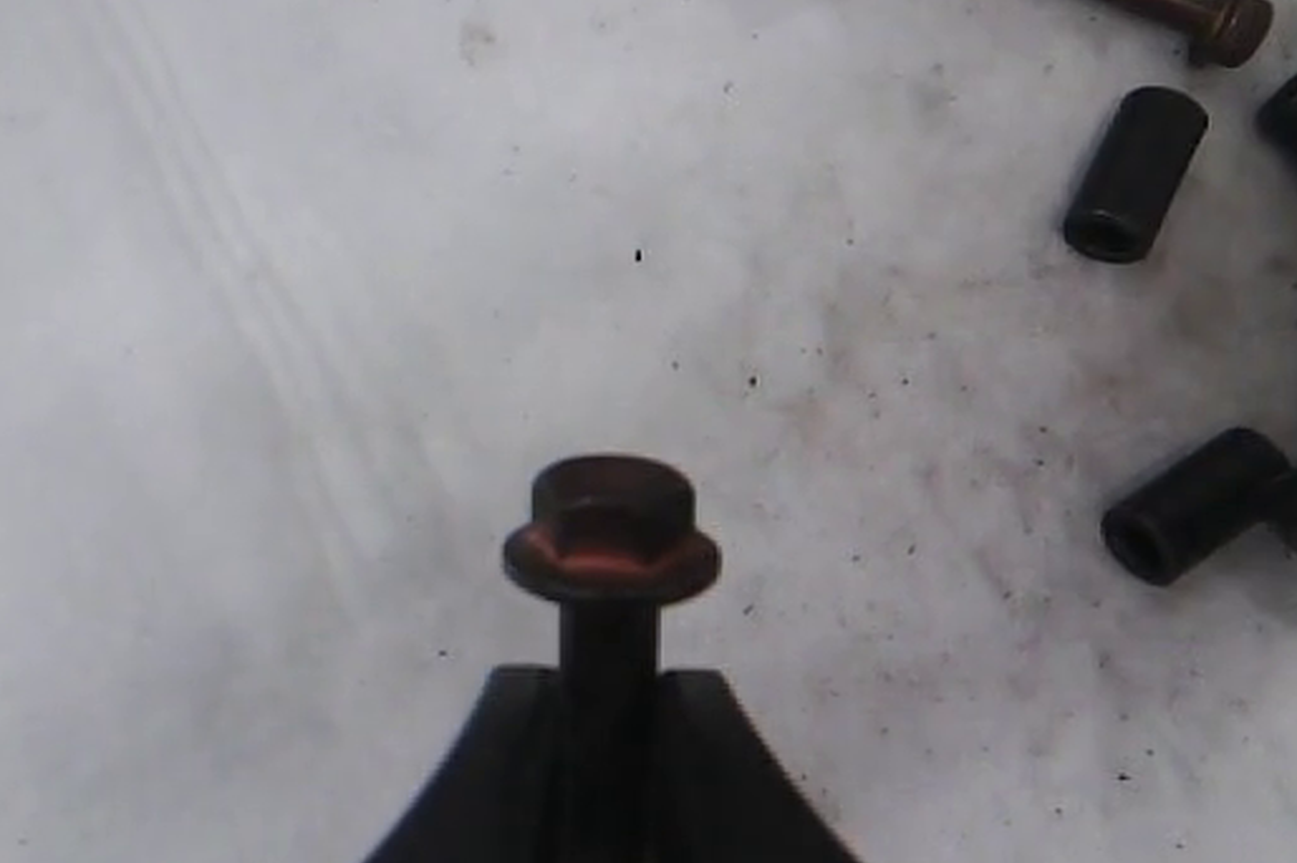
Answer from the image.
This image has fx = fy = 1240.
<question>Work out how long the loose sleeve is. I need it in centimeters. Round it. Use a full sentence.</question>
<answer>The estimated length of the loose sleeve is 4 cm.</answer>
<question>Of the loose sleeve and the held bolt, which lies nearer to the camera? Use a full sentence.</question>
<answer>Of the held bolt and the loose sleeve, the one nearer the lens is the held bolt.</answer>
